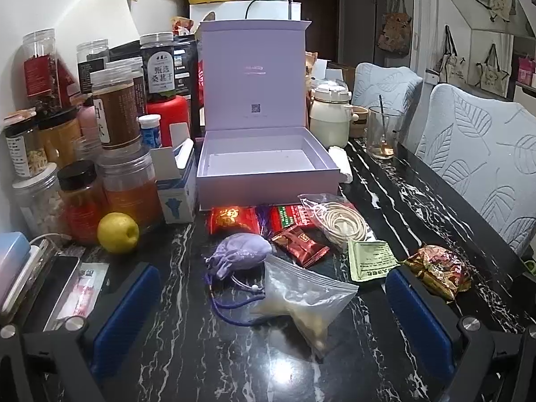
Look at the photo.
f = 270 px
If the camera pans right, does the dark-labelled plastic jar leave the frame earlier or later than whatever is at the centre right now?
A: earlier
B: later
Answer:
A
Placing a thin print of this photo face down on a lightbox and looking down through the paper, which side would the dark-labelled plastic jar appear on: right or left?
A: right
B: left
Answer:
A
